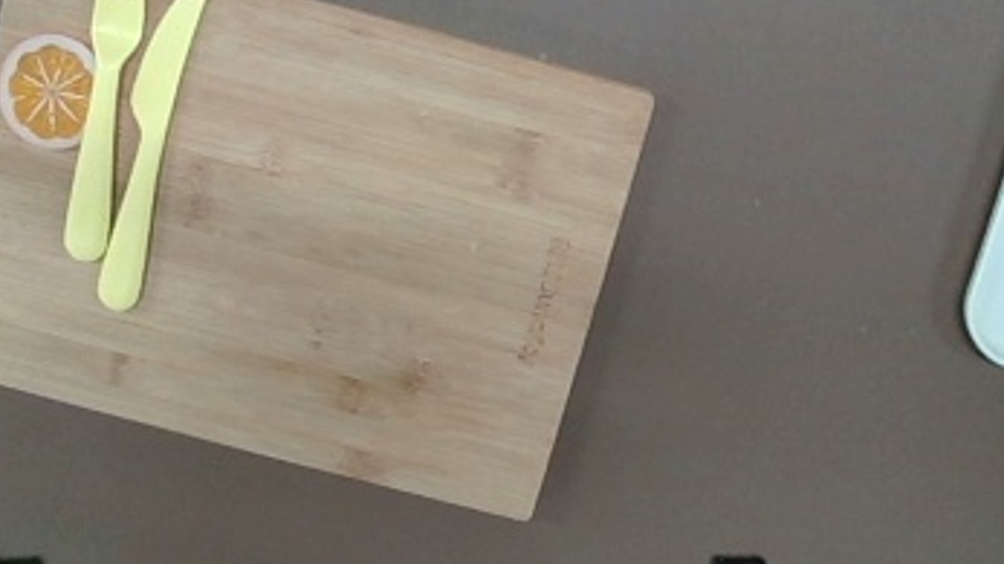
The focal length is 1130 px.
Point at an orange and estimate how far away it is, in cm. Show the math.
Location: (47, 73)
Opposite edges: (35, 142), (52, 36)
Apparent size = sqrt((52 - 35)^2 + (142 - 36)^2) = 107 px
Real size ≈ 5.4 cm
Distance = focal length * real size / apparent size = 1130 * 5.4 / 107 = 57.0 cm
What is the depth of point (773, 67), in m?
0.573
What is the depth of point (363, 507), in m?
0.607
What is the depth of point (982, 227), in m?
0.583
